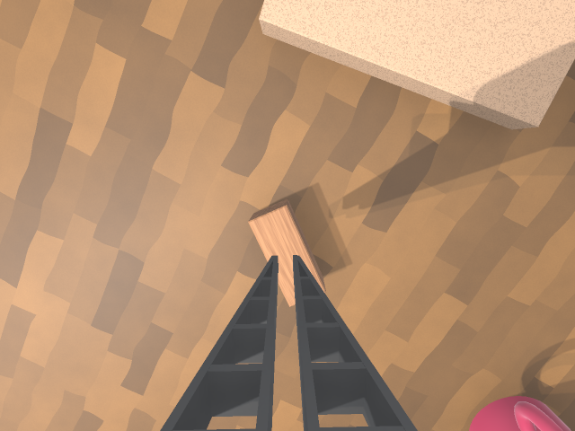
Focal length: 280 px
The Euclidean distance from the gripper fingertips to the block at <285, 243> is 0.027 metres.
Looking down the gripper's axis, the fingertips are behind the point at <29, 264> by 0.060 metres.
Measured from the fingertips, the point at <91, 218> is 0.154 metres away.
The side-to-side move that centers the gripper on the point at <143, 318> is 0.112 metres left.
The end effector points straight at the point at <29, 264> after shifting 0.195 metres left and 0.027 metres down.
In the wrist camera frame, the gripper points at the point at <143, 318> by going down.
